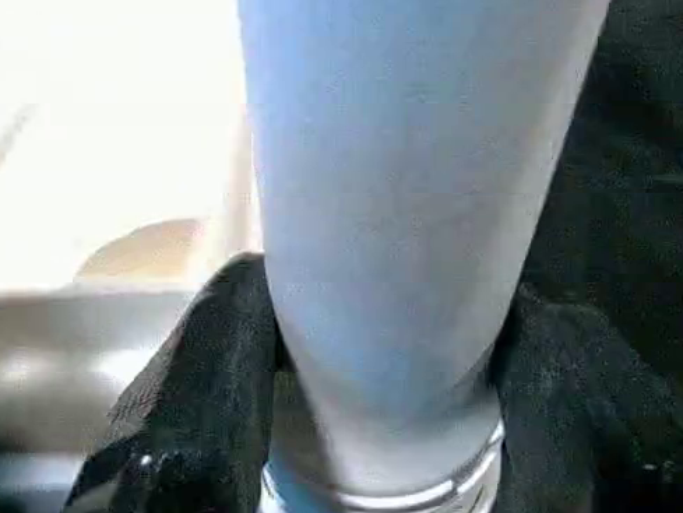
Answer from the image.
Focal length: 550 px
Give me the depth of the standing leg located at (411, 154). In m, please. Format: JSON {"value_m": 0.063}
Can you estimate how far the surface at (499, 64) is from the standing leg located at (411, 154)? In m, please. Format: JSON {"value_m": 0.013}
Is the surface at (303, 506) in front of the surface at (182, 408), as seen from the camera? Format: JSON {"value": false}
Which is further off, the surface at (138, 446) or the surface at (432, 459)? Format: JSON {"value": "surface at (432, 459)"}
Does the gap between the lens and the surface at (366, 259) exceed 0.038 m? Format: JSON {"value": true}
